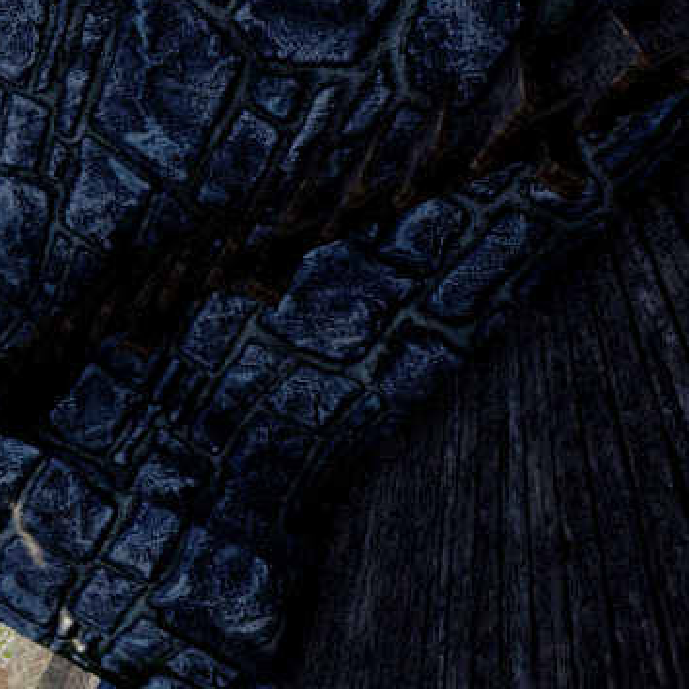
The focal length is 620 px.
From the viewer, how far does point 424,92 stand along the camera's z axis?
3536 millimetres

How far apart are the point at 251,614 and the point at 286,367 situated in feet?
5.96

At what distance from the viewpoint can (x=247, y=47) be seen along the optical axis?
352 cm

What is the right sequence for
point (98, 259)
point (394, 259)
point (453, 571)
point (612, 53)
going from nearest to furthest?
point (612, 53) < point (453, 571) < point (394, 259) < point (98, 259)

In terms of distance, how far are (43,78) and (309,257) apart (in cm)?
219

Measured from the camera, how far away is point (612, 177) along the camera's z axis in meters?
3.68

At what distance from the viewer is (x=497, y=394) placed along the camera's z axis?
3962 mm

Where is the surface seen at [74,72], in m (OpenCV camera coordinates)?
(-1.79, -1.80, 3.78)

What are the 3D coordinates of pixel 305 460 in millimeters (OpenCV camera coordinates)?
(-387, 1013, 5601)

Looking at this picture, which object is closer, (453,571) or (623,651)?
(623,651)

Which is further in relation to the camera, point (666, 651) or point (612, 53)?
point (612, 53)

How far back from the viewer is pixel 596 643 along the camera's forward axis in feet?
7.71

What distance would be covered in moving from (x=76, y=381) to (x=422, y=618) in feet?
11.0

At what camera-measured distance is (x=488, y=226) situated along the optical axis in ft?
13.1

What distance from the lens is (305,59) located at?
11.5 ft

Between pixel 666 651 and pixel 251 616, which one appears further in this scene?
pixel 251 616

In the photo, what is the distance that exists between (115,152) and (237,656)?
3.70m

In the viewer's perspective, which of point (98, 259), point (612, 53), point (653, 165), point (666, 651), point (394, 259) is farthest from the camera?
point (98, 259)

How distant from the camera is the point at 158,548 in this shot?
4359 millimetres

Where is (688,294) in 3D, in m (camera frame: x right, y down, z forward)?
(1.44, -0.23, 2.91)

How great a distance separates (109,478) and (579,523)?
3.43m

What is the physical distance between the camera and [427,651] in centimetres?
318

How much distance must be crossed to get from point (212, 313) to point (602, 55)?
3.17m
